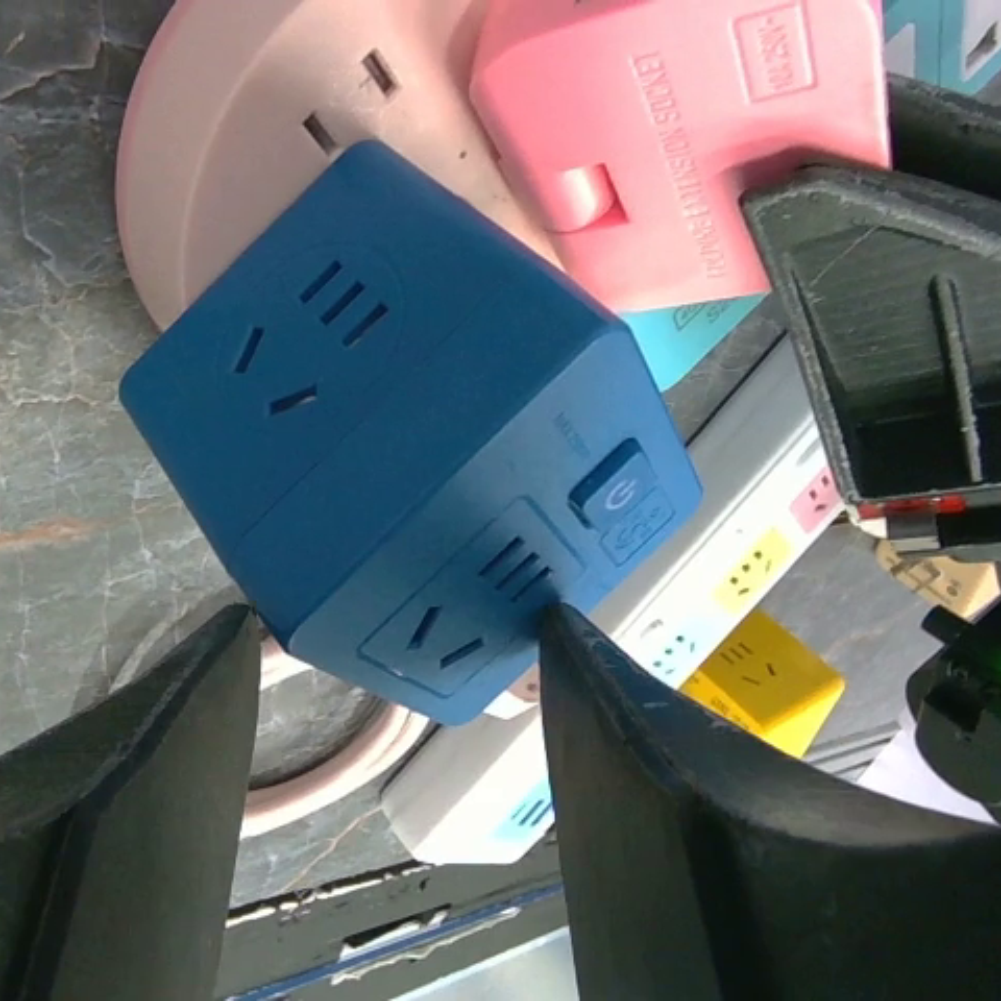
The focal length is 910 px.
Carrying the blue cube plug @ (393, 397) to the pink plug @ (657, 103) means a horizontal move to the right in the frame.
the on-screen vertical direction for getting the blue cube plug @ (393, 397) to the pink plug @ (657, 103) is up
